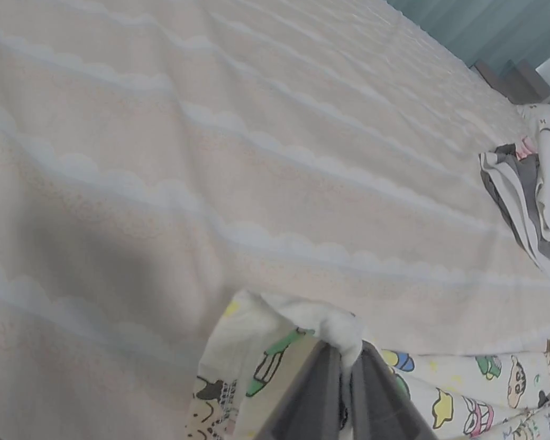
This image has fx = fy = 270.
When pixel 259,125 and pixel 255,198 are compared by camera distance, the farther is pixel 259,125.
Straight-line distance, pixel 255,198 to pixel 102,286: 10.0 centimeters.
Measured from the camera, pixel 430,389 is 12.4 centimeters away.
Looking through the camera, pixel 102,286 is about 12.3 centimeters away.
Depth-wise, of pixel 295,154 and pixel 372,321, the nearer is pixel 372,321.
Relative to the camera, pixel 369,211 sits at a depth of 21.7 centimeters.
Going straight from pixel 259,125 to pixel 369,211 covers 11.3 centimeters.
